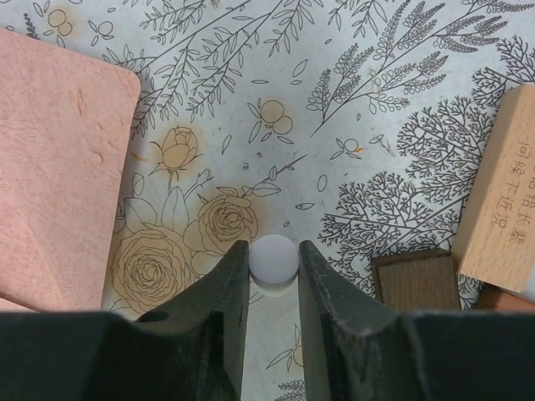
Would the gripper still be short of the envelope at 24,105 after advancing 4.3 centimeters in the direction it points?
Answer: Yes
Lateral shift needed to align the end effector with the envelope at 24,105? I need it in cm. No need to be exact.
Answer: Looks like 11 centimeters left.
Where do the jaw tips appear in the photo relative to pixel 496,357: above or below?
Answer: In the photo, the jaw tips are above pixel 496,357.
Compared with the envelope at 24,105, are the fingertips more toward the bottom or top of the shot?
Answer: The fingertips are closer to the bottom edge than the envelope at 24,105.
